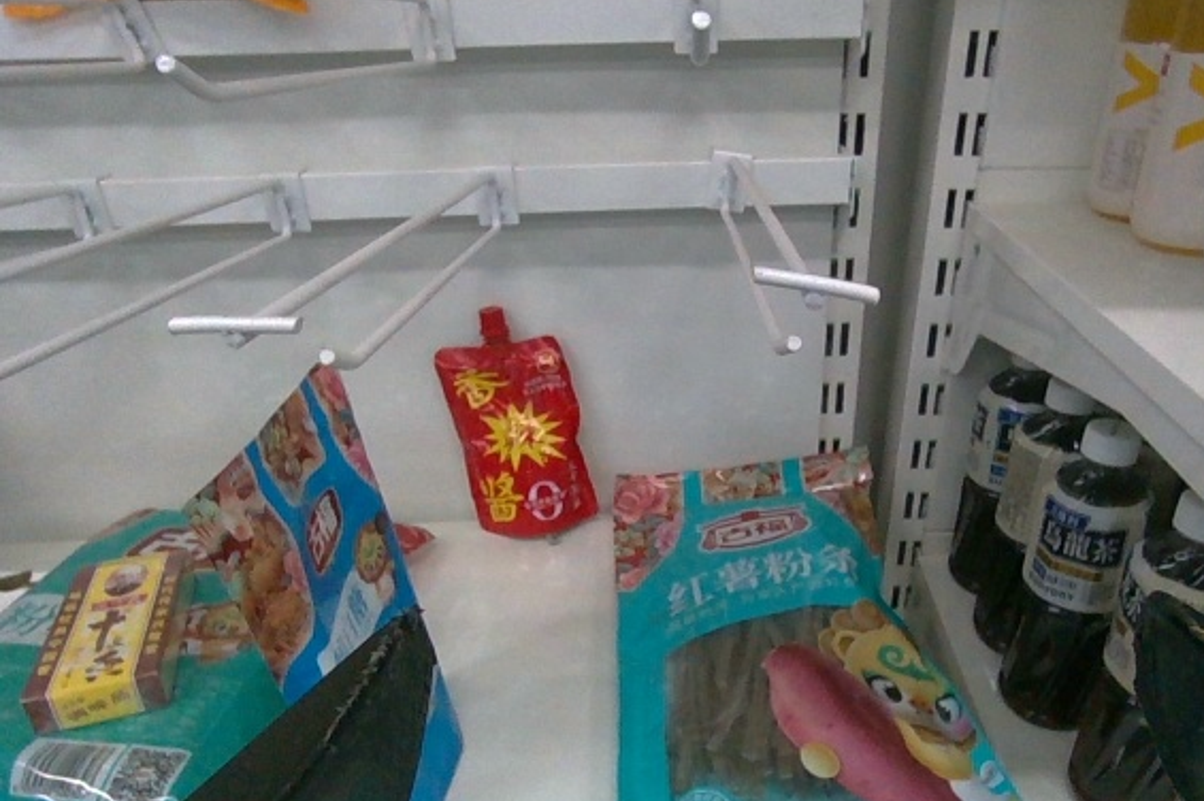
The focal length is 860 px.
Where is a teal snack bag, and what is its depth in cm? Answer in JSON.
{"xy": [817, 793], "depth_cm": 40.8}
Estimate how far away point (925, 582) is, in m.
0.717
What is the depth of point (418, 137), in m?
0.541
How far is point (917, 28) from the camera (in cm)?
56.1
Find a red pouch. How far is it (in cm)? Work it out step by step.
Position in the image: (508, 388)
Edges: (484, 307), (549, 533)
Size in the image = sqrt((549 - 484)^2 + (533 - 307)^2) = 235 px
Physical size: about 17.8 cm
Depth = focal length * physical size / size in the image = 860 * 17.8 / 235 = 65.1 cm
